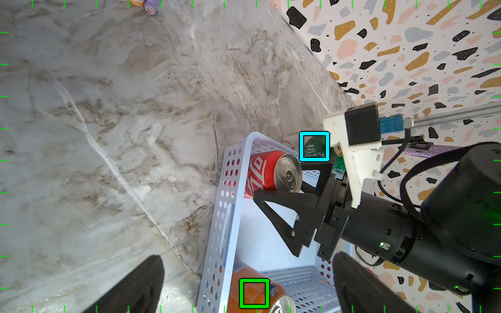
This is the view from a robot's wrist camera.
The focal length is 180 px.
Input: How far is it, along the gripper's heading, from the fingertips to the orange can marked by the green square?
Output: 2.4 inches
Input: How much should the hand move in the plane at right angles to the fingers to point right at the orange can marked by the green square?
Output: Right: 0.3 inches; down: 5.4 inches
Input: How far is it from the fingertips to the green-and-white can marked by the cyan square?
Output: 10.5 inches
